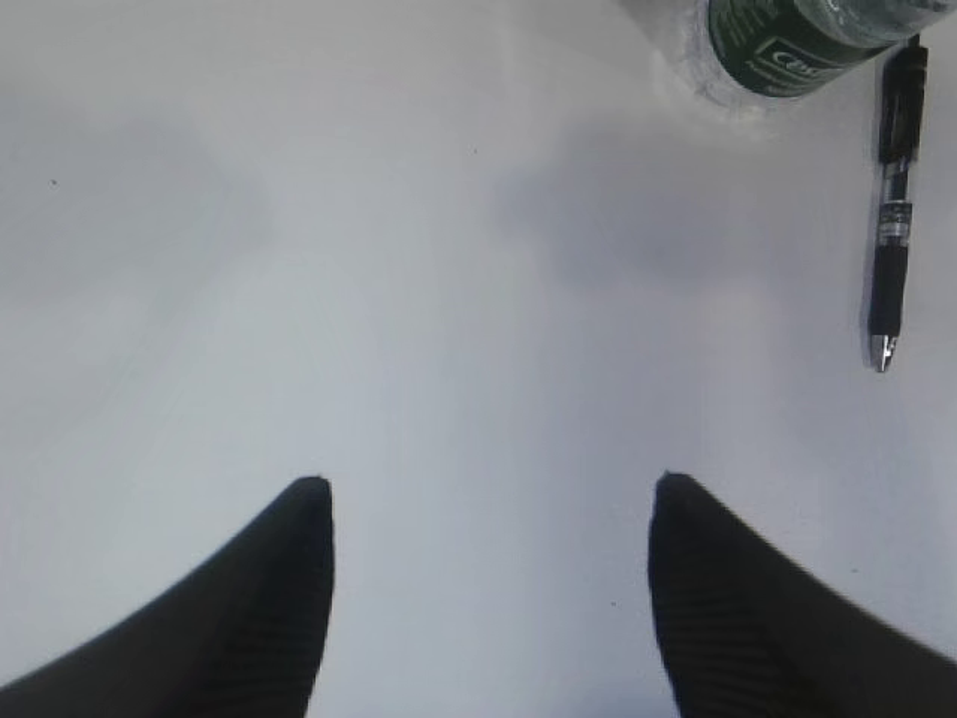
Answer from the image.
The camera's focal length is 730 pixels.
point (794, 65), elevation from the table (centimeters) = 5.5
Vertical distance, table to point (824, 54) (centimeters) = 6.9
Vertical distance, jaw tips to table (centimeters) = 18.4
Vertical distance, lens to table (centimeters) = 30.3
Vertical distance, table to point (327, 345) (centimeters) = 0.0
